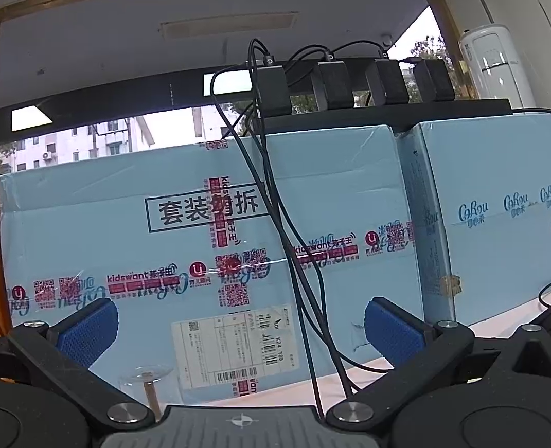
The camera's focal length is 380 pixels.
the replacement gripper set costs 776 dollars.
Q1. Which one is more distant from the lens: the spot seen at <148, 377> or the surface at <193, 175>? Answer in a sentence.
A1. The surface at <193, 175> is the farther one.

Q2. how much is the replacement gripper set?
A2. 776 dollars

Q3. From where the camera sits, does the surface at <76, 19> lie nearer than the surface at <225, 389>? Reply YES or NO.
A3. NO

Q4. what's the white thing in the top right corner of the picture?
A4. it's a white cylindrical container or tank.

Q5. Compute the norm of the vector from the surface at <210, 151> to the surface at <193, 175>. Measure in mm. Answer in a sentence.
A5. It's about 33 millimetres.

Q6. Compute the norm of the vector from the spot seen at <148, 377> to the surface at <76, 19>. Measure in mm. Tell me briefly.
A6. ~2989 millimetres

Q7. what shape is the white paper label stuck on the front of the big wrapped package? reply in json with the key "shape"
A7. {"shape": "rectangle"}

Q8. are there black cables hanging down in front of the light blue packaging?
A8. yes, there are

